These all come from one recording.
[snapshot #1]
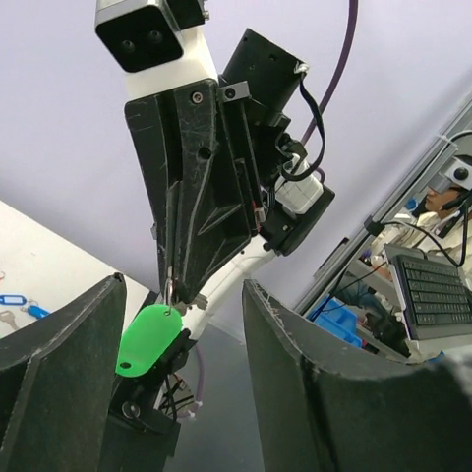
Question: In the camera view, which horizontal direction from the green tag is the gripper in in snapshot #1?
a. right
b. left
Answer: a

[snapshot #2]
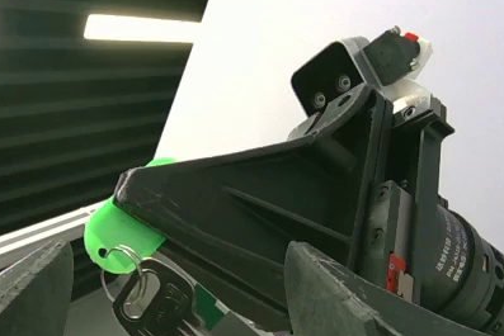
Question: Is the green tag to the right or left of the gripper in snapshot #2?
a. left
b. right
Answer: a

